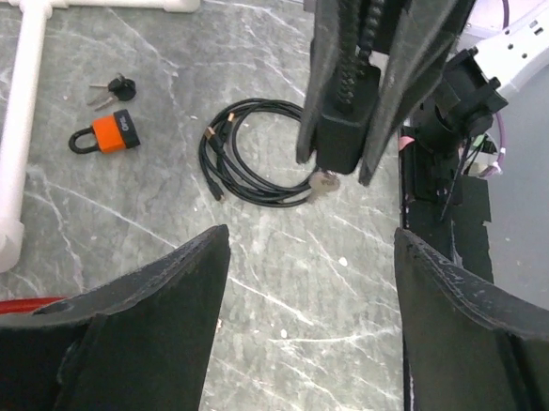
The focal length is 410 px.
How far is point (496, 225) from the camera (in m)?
0.55
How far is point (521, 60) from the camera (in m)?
0.43
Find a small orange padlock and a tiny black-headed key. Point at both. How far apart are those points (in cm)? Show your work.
Small orange padlock: pixel (111, 129), depth ≈ 46.7 cm
Tiny black-headed key: pixel (119, 89), depth ≈ 50.4 cm
Difference across the image ≈ 5.6 cm
Depth difference = 50.4 - 46.7 = 3.7 cm
Total distance = sqrt(difference across the image^2 + depth difference^2) = sqrt(5.6^2 + 3.7^2) = 6.7 cm
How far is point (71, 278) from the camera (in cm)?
40.8
